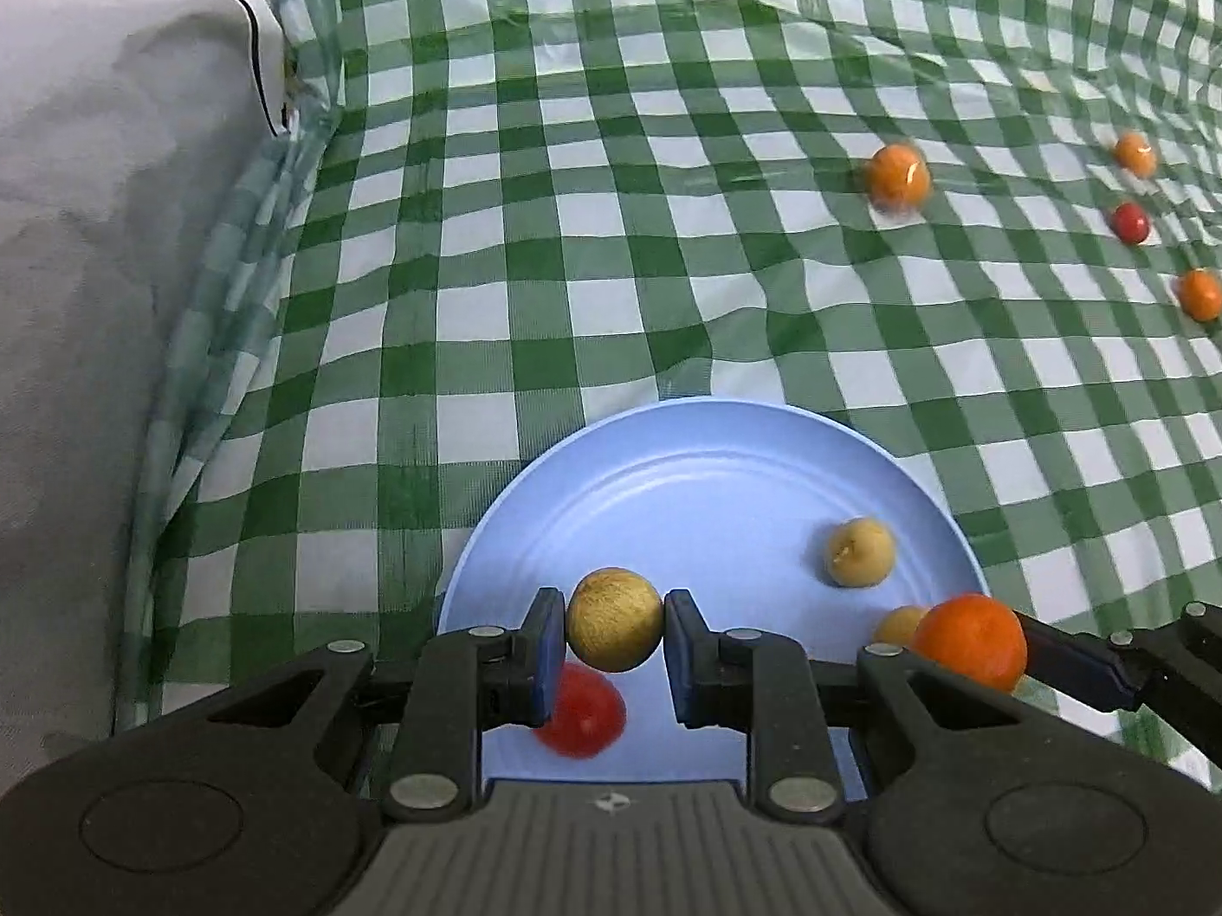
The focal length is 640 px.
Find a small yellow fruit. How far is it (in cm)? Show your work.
Position in the image: (613, 610)
Opposite edges: (614, 568), (614, 672)
Apparent size = 672 − 568 = 104 px
Physical size ≈ 2.2 cm
Depth = focal length × physical size ÷ apparent size = 640 × 2.2 ÷ 104 = 13.5 cm
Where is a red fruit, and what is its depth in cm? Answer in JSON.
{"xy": [589, 712], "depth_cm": 18.6}
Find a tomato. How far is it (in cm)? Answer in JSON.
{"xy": [969, 634], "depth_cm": 15.0}
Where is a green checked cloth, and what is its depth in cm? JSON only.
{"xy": [608, 106], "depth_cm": 37.0}
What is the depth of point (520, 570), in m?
0.218
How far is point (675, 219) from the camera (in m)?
0.319
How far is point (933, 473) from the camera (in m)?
0.254
